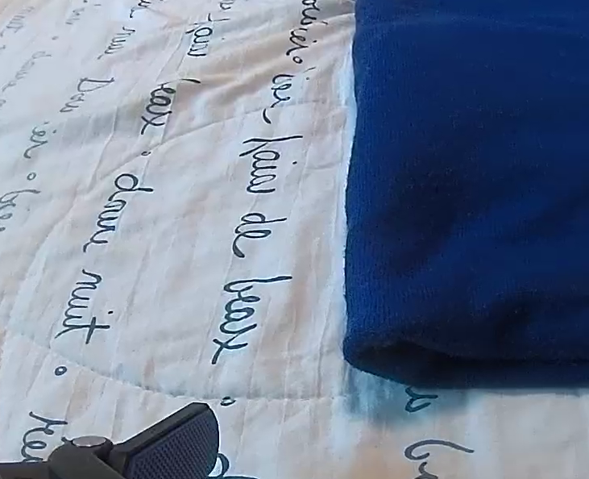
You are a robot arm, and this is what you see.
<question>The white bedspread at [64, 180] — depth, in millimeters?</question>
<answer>Roughly 279 mm.</answer>
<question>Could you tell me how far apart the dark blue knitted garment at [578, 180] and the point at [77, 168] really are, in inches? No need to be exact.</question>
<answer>~9 in</answer>
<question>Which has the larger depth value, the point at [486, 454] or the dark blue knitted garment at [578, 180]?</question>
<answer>Farther: the dark blue knitted garment at [578, 180]</answer>
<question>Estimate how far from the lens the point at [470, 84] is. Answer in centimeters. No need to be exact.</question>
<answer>Depth: 24 cm.</answer>
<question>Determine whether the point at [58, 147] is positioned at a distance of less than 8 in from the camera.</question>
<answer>No</answer>
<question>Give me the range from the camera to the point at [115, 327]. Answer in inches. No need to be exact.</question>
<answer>8 in or so.</answer>
